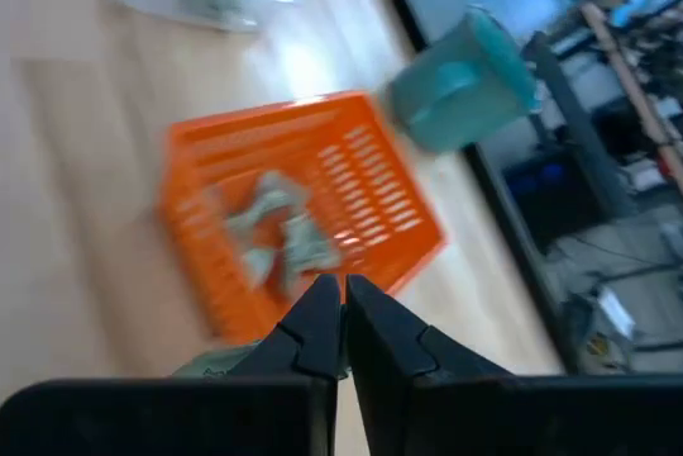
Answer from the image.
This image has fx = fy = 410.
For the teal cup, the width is 9.5 centimetres.
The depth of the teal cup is 34.1 centimetres.
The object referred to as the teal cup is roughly 13.8 centimetres long.
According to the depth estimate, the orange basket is 27.9 centimetres from the camera.
